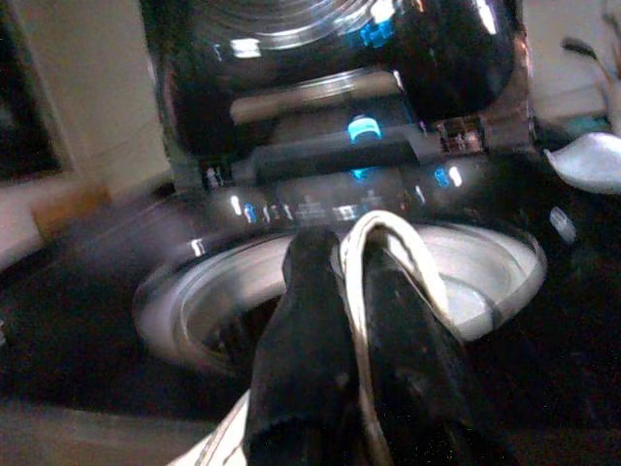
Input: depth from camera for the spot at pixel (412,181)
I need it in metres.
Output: 0.493 metres
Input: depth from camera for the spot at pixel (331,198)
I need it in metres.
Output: 0.532 metres
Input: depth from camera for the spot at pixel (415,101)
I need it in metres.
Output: 0.474 metres
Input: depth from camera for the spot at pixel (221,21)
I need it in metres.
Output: 0.524 metres
